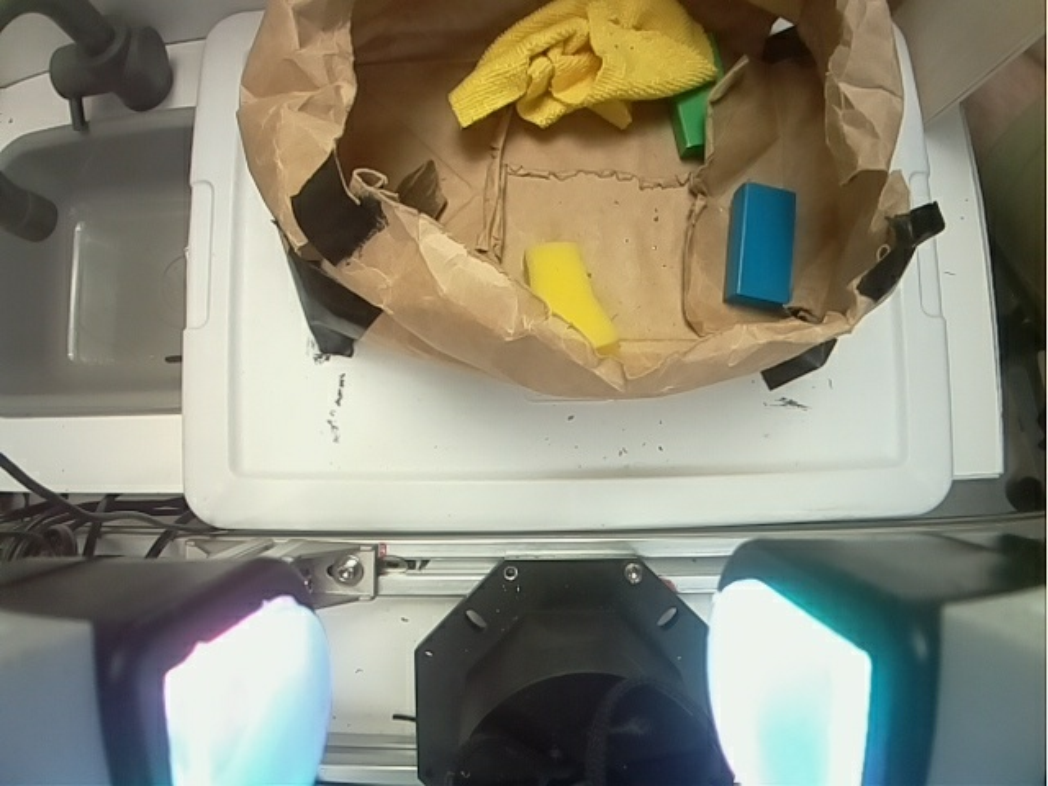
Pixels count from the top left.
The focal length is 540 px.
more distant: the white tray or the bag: white tray
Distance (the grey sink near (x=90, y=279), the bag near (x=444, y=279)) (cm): 34
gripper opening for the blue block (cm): 3
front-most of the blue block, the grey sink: blue block
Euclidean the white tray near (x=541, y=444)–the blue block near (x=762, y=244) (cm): 15
